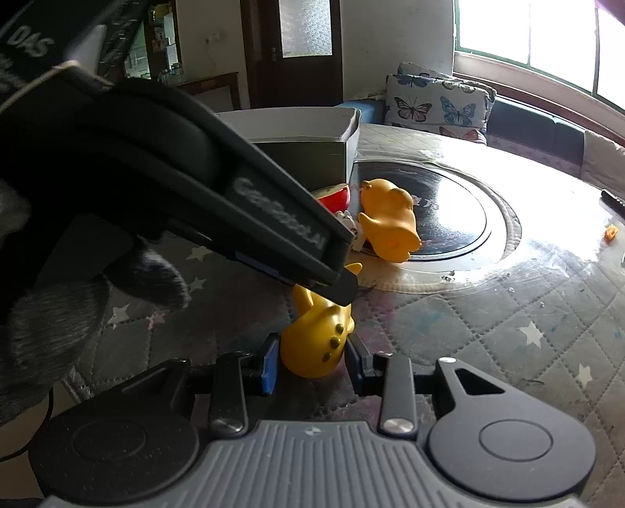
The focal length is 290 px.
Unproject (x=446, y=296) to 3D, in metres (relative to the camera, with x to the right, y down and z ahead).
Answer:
(0.103, 0.020, 0.204)

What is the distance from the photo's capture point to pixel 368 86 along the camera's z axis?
171.7 cm

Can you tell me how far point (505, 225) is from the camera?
0.918ft

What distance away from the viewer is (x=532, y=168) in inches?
16.82

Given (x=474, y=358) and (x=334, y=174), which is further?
(x=334, y=174)

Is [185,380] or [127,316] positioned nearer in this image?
[185,380]

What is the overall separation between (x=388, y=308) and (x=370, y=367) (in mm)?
107

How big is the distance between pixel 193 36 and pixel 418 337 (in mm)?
3058

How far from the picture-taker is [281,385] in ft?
0.526

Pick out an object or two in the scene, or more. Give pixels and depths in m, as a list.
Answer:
- yellow rubber toy (318, 336): 0.129 m

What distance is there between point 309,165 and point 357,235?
10.3 cm

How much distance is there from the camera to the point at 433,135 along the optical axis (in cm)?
53.6

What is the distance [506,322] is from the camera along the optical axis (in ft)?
0.588

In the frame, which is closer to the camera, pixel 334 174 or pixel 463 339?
pixel 463 339

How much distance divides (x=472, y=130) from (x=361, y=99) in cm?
65.6

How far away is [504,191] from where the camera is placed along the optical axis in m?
0.339

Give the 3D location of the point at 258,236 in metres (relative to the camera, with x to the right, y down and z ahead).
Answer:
(-0.012, -0.008, 0.066)

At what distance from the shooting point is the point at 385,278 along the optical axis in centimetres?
22.1
